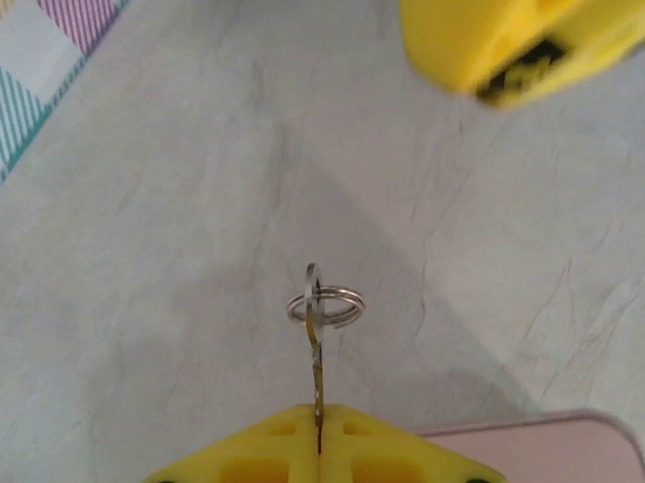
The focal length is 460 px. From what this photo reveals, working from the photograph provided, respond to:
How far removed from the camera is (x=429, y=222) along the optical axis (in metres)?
0.31

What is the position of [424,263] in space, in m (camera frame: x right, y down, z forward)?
(0.065, 0.014, 0.297)

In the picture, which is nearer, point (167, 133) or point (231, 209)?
point (231, 209)

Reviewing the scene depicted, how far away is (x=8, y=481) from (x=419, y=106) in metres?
0.41

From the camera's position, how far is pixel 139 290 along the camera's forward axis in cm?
35.9

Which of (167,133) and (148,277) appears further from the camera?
(167,133)

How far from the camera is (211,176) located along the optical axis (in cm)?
39.6

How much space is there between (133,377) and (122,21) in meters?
0.47

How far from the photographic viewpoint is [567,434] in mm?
156

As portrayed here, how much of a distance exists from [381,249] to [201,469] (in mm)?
255

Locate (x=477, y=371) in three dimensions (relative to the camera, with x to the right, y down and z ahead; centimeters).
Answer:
(8.6, 7.3, 25.6)

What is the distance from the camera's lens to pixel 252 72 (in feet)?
1.47

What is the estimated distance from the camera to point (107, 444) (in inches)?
11.94

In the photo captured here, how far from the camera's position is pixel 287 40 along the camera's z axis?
45.5 centimetres

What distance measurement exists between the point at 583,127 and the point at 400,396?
0.703 feet

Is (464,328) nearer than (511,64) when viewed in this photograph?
No

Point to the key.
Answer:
(318, 368)

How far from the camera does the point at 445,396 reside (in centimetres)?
25.5
